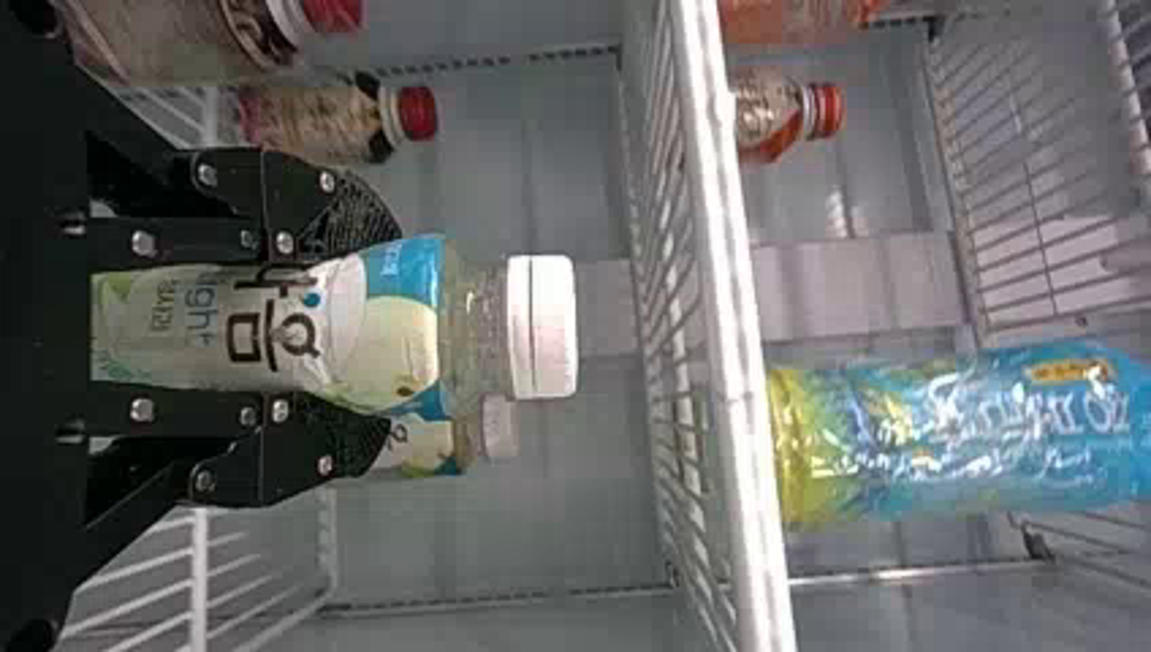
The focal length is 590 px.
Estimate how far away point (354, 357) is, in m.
0.14
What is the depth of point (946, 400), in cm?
21.6
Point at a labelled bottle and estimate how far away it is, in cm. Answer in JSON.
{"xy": [346, 123], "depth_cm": 39.0}
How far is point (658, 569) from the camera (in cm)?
48.7
